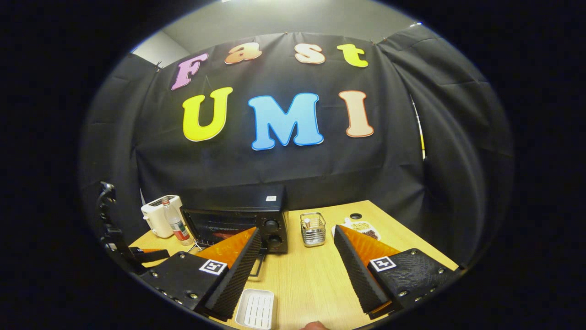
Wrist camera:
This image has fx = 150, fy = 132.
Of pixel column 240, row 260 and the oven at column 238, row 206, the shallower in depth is pixel column 240, row 260.
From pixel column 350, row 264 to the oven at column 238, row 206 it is 35.9 cm.
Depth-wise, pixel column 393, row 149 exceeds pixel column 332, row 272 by 40.6 cm.
